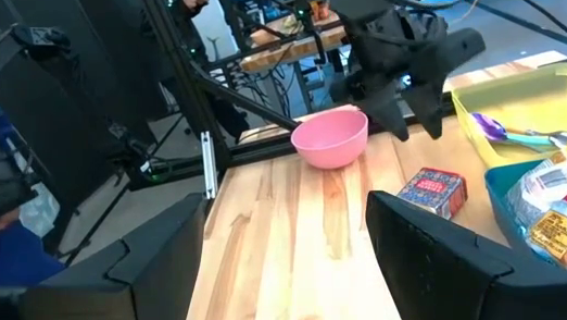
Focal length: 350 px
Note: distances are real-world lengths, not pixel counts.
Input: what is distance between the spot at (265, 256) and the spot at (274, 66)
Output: 1.37 meters.
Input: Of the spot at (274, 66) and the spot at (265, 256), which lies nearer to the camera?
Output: The spot at (265, 256).
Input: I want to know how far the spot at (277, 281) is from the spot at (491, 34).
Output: 3.56 meters.
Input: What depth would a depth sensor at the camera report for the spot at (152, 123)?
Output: 4.07 meters.
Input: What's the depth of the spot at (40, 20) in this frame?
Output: 2.68 meters.
